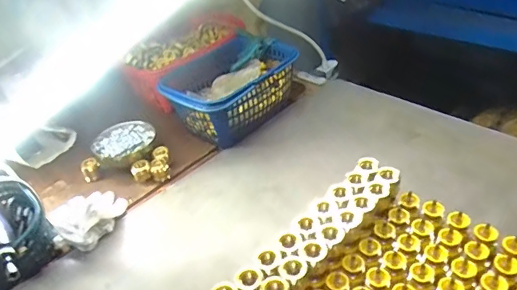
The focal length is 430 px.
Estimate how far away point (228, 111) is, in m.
0.794
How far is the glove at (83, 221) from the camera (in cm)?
67.5
